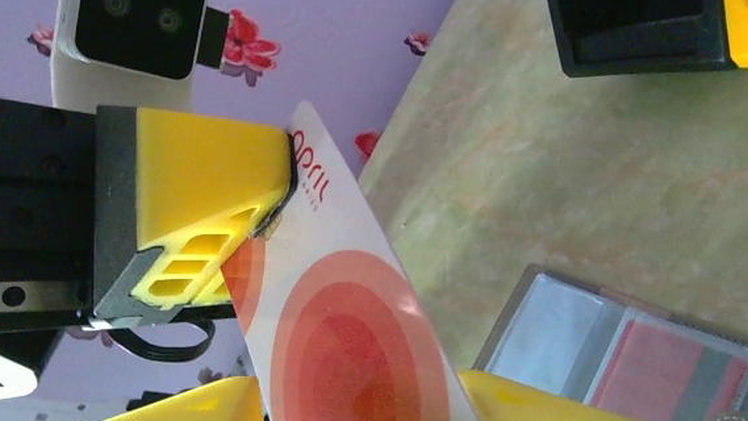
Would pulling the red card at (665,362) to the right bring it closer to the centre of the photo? No.
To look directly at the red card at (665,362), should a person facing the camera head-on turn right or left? Left.
